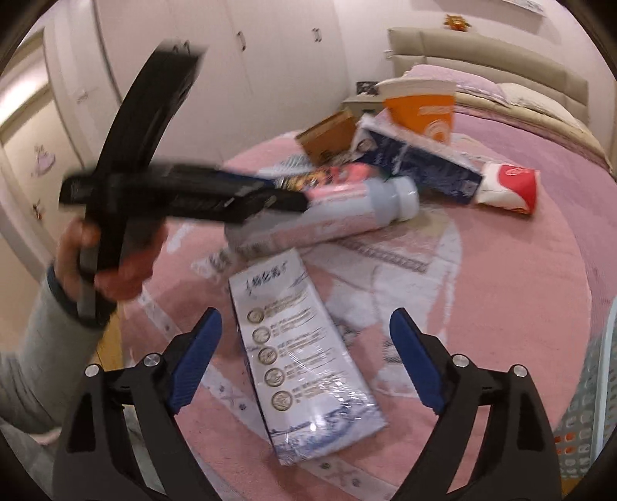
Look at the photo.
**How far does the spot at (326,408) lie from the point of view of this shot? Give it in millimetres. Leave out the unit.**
112

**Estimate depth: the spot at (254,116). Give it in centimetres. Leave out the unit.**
116.9

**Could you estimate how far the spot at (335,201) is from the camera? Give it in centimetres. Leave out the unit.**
18.6

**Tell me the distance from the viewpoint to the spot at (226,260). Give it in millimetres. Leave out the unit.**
233

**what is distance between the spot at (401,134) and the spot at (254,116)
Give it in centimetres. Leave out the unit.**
123.8

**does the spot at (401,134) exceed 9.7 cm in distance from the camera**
Yep

